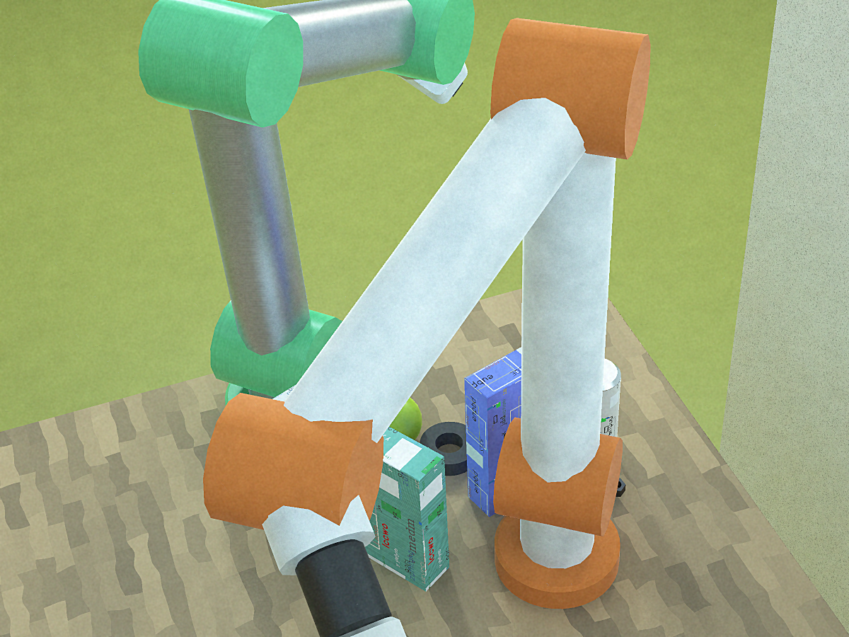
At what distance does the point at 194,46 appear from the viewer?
4.598ft

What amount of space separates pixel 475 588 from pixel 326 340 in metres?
0.325

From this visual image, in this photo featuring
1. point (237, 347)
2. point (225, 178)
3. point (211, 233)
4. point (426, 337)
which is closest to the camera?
point (426, 337)

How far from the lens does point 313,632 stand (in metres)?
1.560

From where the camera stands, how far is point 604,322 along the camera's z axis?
1379 mm

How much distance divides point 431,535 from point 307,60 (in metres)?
0.495

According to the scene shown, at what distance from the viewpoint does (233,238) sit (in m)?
1.564

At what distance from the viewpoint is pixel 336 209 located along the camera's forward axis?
3.449 m

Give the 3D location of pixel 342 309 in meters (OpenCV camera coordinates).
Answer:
(-0.172, -0.019, 3.190)

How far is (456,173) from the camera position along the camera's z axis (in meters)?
1.194

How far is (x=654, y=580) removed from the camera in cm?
159.2

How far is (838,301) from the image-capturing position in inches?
73.49

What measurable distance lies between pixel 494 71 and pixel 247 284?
501mm

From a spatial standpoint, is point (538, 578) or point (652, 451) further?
point (652, 451)

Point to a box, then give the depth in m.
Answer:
(410, 512), 1.521 m

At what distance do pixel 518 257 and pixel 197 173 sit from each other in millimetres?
819

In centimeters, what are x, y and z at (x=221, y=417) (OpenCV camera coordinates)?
(-15.3, 7.5, 114.2)

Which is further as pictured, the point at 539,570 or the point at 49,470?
the point at 49,470
